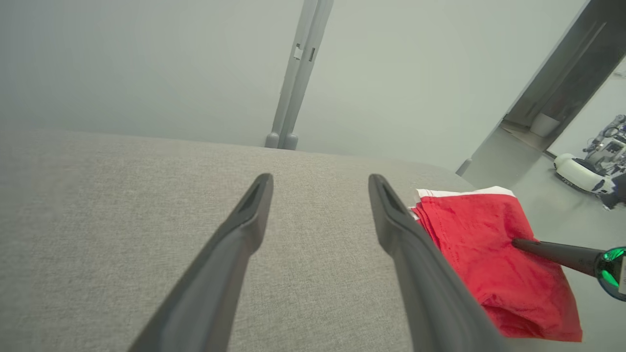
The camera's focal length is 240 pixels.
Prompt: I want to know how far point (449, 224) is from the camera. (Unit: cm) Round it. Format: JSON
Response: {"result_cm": 29}

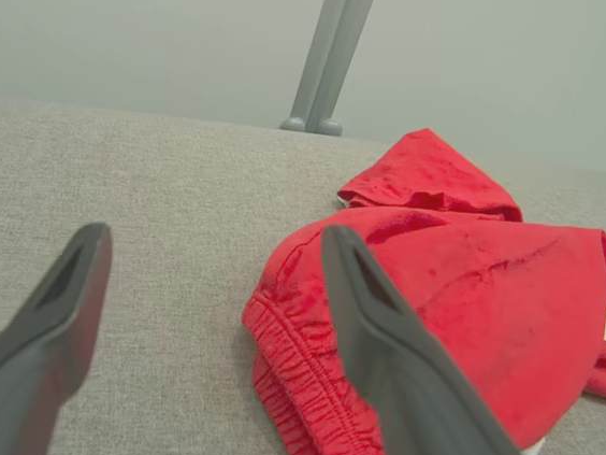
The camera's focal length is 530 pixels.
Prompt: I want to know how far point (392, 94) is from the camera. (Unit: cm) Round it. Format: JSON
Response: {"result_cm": 82}

